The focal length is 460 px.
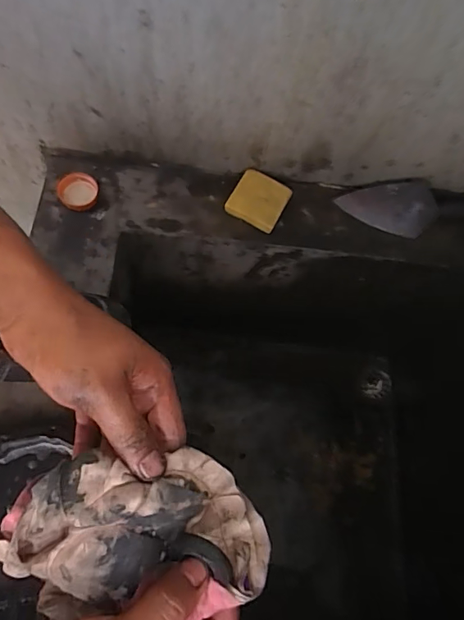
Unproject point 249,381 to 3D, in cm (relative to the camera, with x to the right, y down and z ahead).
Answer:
(4.3, 17.3, 114.0)

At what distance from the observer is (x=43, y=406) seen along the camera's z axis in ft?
1.862

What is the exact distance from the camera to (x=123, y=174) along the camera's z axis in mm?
679

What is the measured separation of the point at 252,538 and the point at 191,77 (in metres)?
0.472

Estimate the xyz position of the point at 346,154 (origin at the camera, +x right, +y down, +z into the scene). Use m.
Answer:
(0.156, -0.212, 0.628)

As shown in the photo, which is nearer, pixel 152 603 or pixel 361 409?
pixel 152 603

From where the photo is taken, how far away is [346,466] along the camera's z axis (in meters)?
1.055

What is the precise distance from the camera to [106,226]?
649 millimetres

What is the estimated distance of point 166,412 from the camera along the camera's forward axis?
292 mm

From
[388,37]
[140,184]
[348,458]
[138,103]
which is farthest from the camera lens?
[348,458]

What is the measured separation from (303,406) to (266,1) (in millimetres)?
876

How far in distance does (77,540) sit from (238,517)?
0.094 metres

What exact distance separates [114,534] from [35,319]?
0.130m

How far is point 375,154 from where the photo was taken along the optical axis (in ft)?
2.055

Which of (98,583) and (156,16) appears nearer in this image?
(98,583)

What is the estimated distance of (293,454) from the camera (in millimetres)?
1064

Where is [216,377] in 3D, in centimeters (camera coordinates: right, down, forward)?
(-3.7, 16.3, 113.8)

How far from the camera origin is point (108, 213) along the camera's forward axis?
657 millimetres

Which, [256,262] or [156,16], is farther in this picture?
[256,262]

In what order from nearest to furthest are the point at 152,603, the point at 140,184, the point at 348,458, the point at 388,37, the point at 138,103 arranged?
the point at 152,603 → the point at 388,37 → the point at 138,103 → the point at 140,184 → the point at 348,458

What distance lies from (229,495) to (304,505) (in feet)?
2.689

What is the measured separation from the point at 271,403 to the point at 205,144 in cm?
69.3

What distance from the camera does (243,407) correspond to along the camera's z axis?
1.137 m
